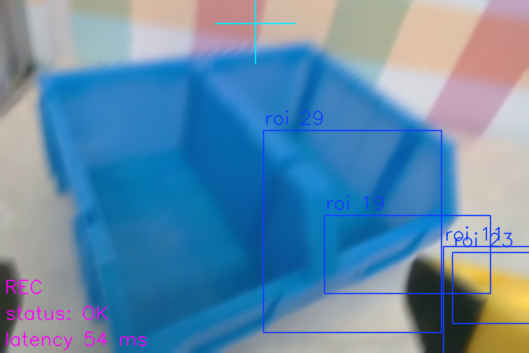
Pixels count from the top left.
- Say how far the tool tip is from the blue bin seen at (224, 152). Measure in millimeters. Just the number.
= 269
